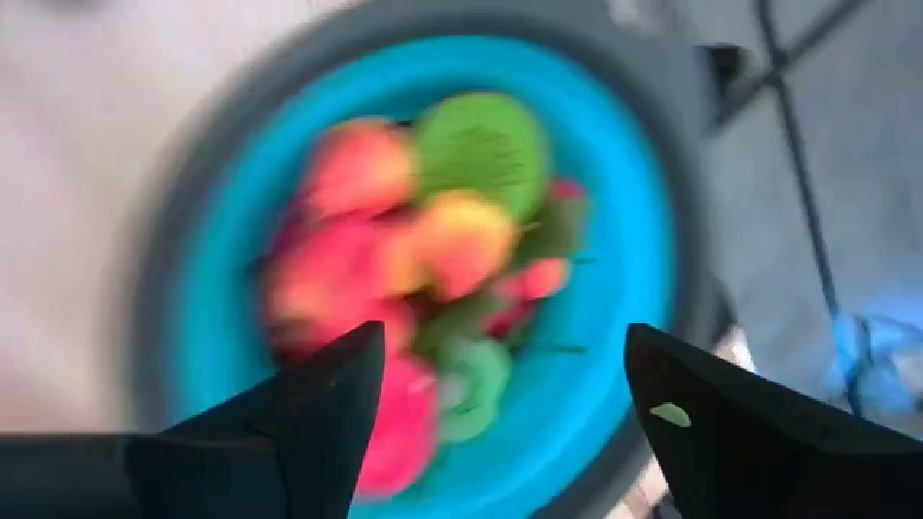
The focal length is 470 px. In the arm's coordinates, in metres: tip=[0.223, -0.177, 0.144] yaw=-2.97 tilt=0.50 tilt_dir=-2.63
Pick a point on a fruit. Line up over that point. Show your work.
Fruit: pixel (420, 245)
Where the gripper would land: (432, 295)
Gap right in the picture ~ -0.006 m
Gap up in the picture ~ 0.017 m
Picture right, in the arm's axes = (cos(yaw), sin(yaw)) = (cos(-2.97), sin(-2.97)) = (-0.985, -0.171)
Picture up, in the arm's axes = (-sin(yaw), cos(yaw)) = (0.171, -0.985)
Move = gap right * picture right + gap up * picture up = -0.006 * (-0.985, -0.171) + 0.017 * (0.171, -0.985) = (0.009, -0.016) m
Target = tip + move = (0.223, -0.177) + (0.009, -0.016) = (0.232, -0.193) m
Length of the move = sqrt(0.009**2 + (-0.016)**2) = 0.018 m
Already lined up (within 0.02 m)? 0.018 < 0.02, so yes
